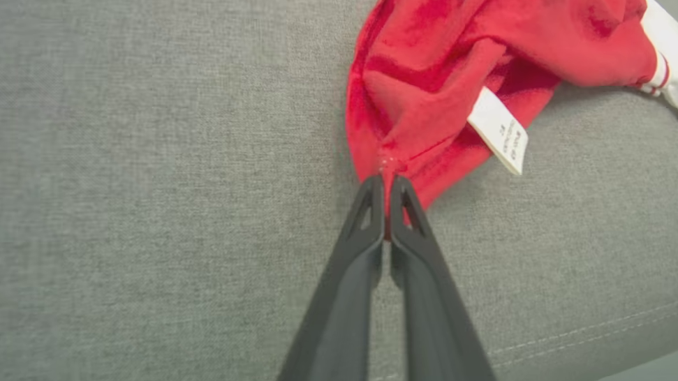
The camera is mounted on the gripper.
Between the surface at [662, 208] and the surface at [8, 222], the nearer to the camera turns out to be the surface at [8, 222].
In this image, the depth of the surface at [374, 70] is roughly 150 mm.
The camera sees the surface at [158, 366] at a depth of 124 mm.
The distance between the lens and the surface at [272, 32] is 180 mm.
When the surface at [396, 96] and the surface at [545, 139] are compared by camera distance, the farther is the surface at [545, 139].
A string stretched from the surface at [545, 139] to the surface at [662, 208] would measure 93 mm.
